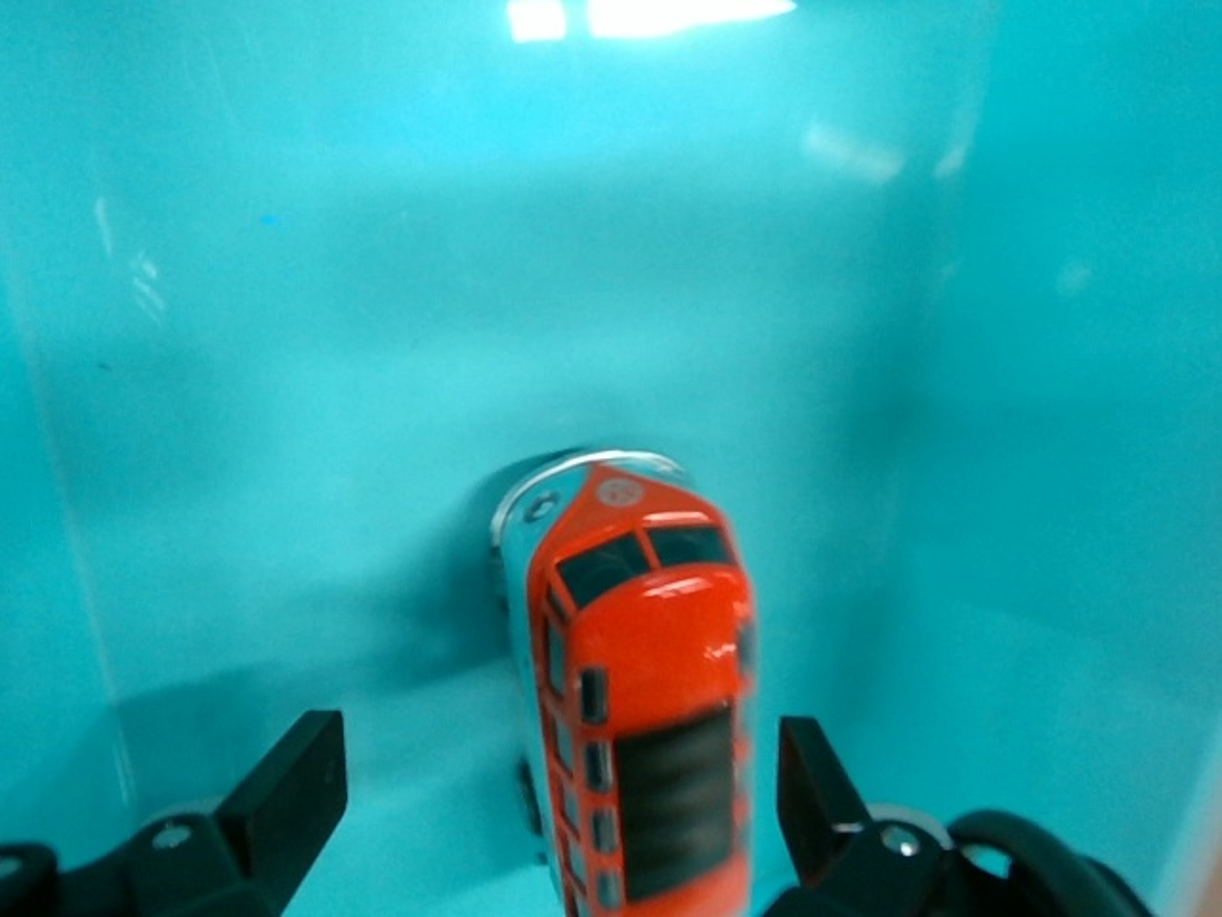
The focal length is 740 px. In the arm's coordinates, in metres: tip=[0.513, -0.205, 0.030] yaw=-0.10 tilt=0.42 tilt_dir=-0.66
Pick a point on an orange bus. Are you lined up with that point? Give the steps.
Orange bus: pixel (638, 709)
Where the gripper would land: (567, 730)
Offset right in the image ≈ 0.007 m
Offset up in the image ≈ 0.022 m
Image right, in the arm's axes = (cos(yaw), sin(yaw)) = (cos(-0.10), sin(-0.10)) = (0.995, -0.100)
Image up, in the arm's axes = (-sin(yaw), cos(yaw)) = (0.100, 0.995)
Move = offset right × image right + offset up × image up = 0.007 × (0.995, -0.100) + 0.022 × (0.100, 0.995) = (0.009, 0.021) m
Goal = tip + move = (0.513, -0.205) + (0.009, 0.021) = (0.522, -0.184) m
Length of the move = √(0.009² + 0.021²) = 0.023 m
Lined up (within 0.02 m)? 0.023 ≥ 0.02, so no
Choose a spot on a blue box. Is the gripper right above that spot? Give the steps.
Blue box: pixel (287, 381)
Where the gripper would land: (567, 730)
Offset right in the image ≈ -0.046 m
Offset up in the image ≈ 0.079 m
Image right, in the arm's axes = (cos(yaw), sin(yaw)) = (cos(-0.10), sin(-0.10)) = (0.995, -0.100)
Image up, in the arm's axes = (-sin(yaw), cos(yaw)) = (0.100, 0.995)
Move = offset right × image right + offset up × image up = -0.046 × (0.995, -0.100) + 0.079 × (0.100, 0.995) = (-0.038, 0.083) m
Goal = tip + move = (0.513, -0.205) + (-0.038, 0.083) = (0.475, -0.122) m
Length of the move = √((-0.038)² + 0.083²) = 0.091 m
Lined up (within 0.02 m)? 0.091 ≥ 0.02, so no
